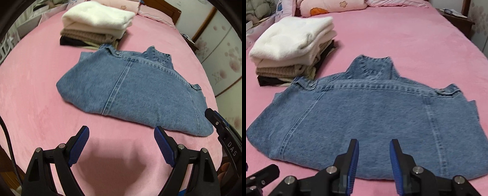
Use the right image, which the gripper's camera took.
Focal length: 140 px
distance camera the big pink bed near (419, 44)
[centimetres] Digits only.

56.6

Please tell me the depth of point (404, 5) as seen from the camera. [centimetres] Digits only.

116.2

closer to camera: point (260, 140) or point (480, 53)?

point (260, 140)

